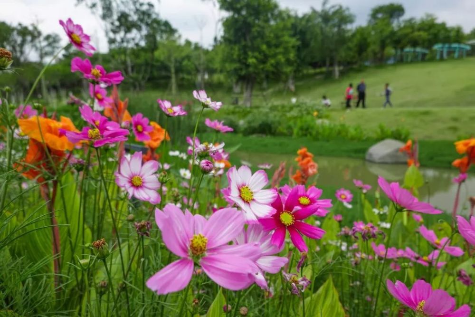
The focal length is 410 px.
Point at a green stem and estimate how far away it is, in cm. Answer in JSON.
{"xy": [193, 154], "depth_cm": 56.5}
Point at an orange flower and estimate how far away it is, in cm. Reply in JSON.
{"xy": [48, 131], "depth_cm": 67.9}
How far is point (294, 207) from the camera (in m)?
0.531
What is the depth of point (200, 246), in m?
0.481
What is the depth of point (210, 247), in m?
0.485
